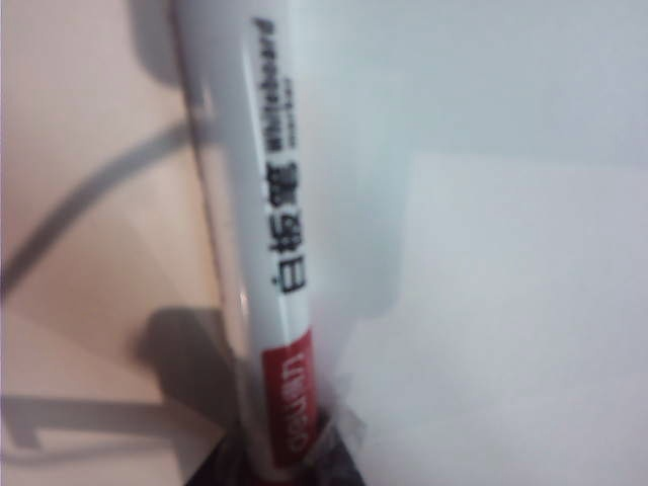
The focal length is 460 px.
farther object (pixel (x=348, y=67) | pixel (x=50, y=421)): Pixel (x=50, y=421).
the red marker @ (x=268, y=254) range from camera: 73 mm.
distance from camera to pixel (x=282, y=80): 68 mm.
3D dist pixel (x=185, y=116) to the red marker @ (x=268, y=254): 25 mm.
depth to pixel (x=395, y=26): 65 mm.
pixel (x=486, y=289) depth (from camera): 84 mm.
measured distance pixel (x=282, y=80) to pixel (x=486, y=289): 51 mm.
